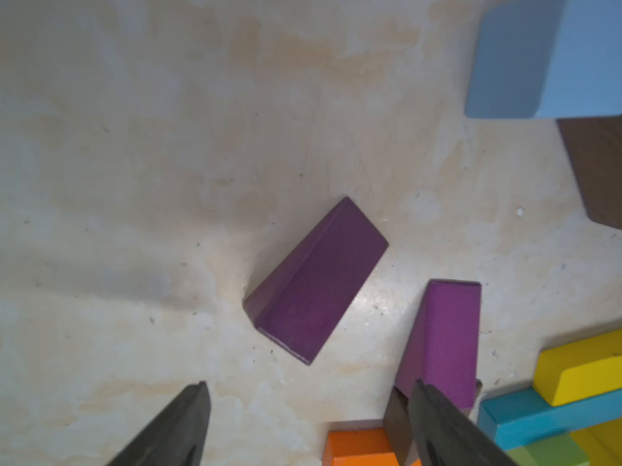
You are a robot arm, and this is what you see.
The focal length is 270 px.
**Question:** I'd like the distance from the camera to the purple wedge at <318, 282>.
**Answer:** roughly 10.1cm

**Question:** Figure out the length of the purple wedge at <318, 282>.
**Answer:** roughly 5.7cm

**Question:** Is the purple wedge at <318, 282>'s width bigger than 1cm? Return a boolean.
**Answer:** true

